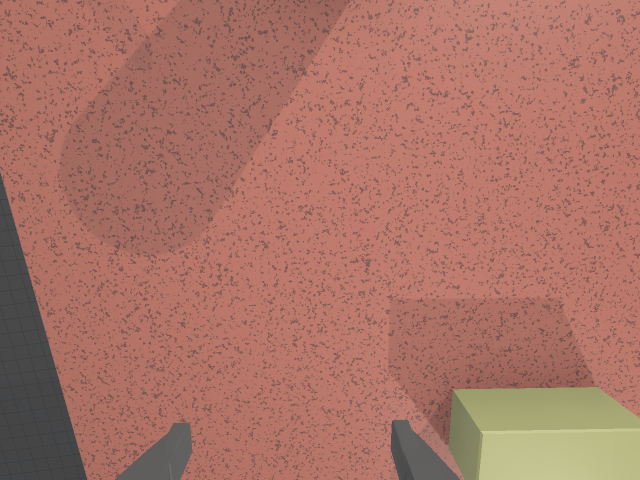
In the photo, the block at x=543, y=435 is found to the right of the gripper.
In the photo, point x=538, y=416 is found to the right of the gripper.
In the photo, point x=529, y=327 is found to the right of the gripper.
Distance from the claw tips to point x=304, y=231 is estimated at one hundred eighteen millimetres.
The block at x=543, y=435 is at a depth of two hundred eight millimetres.
